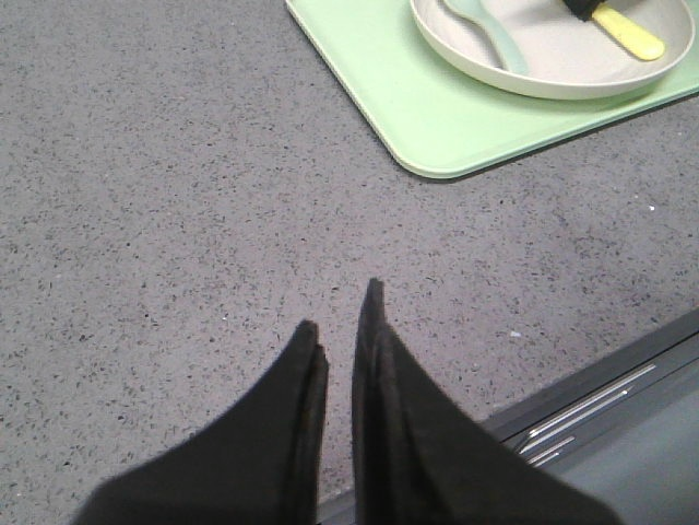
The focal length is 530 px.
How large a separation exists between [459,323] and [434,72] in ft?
0.707

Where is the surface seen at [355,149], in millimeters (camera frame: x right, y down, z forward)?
(3, -62, 371)

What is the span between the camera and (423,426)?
0.255ft

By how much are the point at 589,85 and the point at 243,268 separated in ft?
0.847

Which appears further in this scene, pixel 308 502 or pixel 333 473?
pixel 333 473

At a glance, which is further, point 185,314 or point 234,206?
point 234,206

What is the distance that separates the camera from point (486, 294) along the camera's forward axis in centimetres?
30.3

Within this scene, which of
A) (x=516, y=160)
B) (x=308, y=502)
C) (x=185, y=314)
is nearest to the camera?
(x=308, y=502)

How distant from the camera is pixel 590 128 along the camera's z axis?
37.4cm

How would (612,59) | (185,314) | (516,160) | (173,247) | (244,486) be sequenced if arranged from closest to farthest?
(244,486) → (185,314) → (173,247) → (516,160) → (612,59)

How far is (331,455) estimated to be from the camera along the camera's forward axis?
0.251m

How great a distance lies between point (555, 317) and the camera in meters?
0.295

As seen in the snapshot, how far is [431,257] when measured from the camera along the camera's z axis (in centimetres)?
31.8

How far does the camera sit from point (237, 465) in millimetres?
66

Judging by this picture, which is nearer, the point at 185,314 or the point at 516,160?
the point at 185,314

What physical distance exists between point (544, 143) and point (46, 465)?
33.8cm

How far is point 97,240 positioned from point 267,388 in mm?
275

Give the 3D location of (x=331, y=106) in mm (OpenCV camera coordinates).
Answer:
(-14, -97, 397)

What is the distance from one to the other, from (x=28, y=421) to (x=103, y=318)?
59mm

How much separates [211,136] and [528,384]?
260 millimetres

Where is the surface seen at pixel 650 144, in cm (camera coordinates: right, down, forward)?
(20.9, -6.5, 37.7)

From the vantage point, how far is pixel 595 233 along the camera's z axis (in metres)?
0.330

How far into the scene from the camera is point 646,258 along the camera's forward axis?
1.047ft
